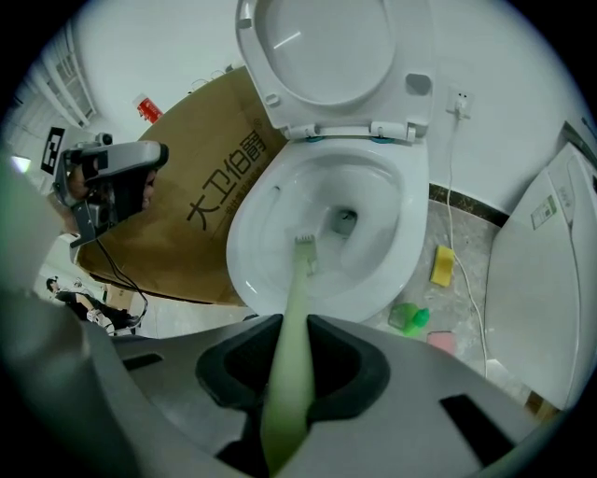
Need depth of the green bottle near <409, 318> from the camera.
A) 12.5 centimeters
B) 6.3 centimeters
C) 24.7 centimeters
C
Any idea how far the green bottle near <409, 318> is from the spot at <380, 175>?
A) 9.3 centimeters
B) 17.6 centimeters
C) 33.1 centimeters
C
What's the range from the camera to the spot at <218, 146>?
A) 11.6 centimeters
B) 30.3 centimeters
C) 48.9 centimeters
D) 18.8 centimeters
B
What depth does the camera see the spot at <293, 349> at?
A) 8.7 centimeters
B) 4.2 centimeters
A
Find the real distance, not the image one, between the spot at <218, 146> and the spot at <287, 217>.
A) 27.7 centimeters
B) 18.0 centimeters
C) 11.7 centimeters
A
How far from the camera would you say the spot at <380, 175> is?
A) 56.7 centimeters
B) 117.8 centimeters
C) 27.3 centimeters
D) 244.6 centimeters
C
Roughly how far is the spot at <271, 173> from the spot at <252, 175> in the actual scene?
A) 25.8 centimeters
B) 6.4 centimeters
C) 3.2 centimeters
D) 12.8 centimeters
D
